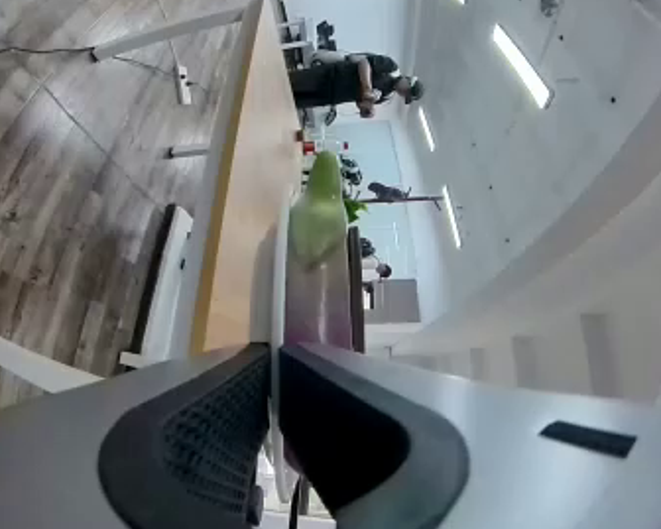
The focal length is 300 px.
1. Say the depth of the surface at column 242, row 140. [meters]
0.516 m
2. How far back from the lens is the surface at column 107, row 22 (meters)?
0.740 m
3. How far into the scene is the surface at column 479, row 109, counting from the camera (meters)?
4.633 m
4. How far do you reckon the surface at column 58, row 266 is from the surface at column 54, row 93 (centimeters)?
59.4 cm
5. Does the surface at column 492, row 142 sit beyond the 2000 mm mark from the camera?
yes
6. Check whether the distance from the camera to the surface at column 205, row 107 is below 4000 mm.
yes
